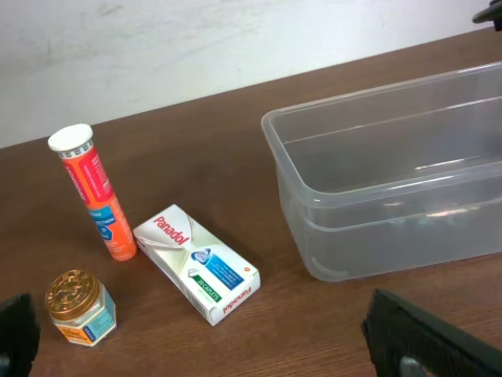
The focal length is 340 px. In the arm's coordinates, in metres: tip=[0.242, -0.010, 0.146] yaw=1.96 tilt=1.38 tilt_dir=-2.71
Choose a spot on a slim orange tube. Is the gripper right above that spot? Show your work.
Slim orange tube: pixel (70, 141)
Going straight down, the gripper lands: below the image
Error right in the image ≈ -0.107 m
Error up in the image ≈ 0.168 m
Image right, in the arm's axes = (cos(yaw), sin(yaw)) = (cos(1.96), sin(1.96)) = (-0.379, 0.925)
Image up, in the arm's axes = (-sin(yaw), cos(yaw)) = (-0.925, -0.379)
Move = error right · image right + error up · image up = -0.107 · (-0.379, 0.925) + 0.168 · (-0.925, -0.379) = (-0.115, -0.163) m
Target = tip + move = (0.242, -0.010) + (-0.115, -0.163) = (0.127, -0.173) m
Length of the move = √((-0.115)² + (-0.163)²) = 0.199 m
Lined up (within 0.02 m)? 0.199 ≥ 0.02, so no
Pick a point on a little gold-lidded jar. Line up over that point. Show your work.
Little gold-lidded jar: pixel (80, 303)
Going straight down, the gripper lands: below the image
Error right in the image ≈ -0.111 m
Error up in the image ≈ 0.088 m
Image right, in the arm's axes = (cos(yaw), sin(yaw)) = (cos(1.96), sin(1.96)) = (-0.379, 0.925)
Image up, in the arm's axes = (-sin(yaw), cos(yaw)) = (-0.925, -0.379)
Move = error right · image right + error up · image up = -0.111 · (-0.379, 0.925) + 0.088 · (-0.925, -0.379) = (-0.039, -0.136) m
Target = tip + move = (0.242, -0.010) + (-0.039, -0.136) = (0.203, -0.146) m
Length of the move = √((-0.039)² + (-0.136)²) = 0.141 m
Lined up to begin with (within 0.02 m)? 0.141 ≥ 0.02, so no
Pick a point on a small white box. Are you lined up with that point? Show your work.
Small white box: pixel (214, 276)
Going straight down, the gripper lands: below the image
Error right in the image ≈ -0.016 m
Error up in the image ≈ 0.116 m
Image right, in the arm's axes = (cos(yaw), sin(yaw)) = (cos(1.96), sin(1.96)) = (-0.379, 0.925)
Image up, in the arm's axes = (-sin(yaw), cos(yaw)) = (-0.925, -0.379)
Move = error right · image right + error up · image up = -0.016 · (-0.379, 0.925) + 0.116 · (-0.925, -0.379) = (-0.101, -0.059) m
Target = tip + move = (0.242, -0.010) + (-0.101, -0.059) = (0.141, -0.069) m
Length of the move = √((-0.101)² + (-0.059)²) = 0.117 m
Lined up (within 0.02 m)? 0.117 ≥ 0.02, so no
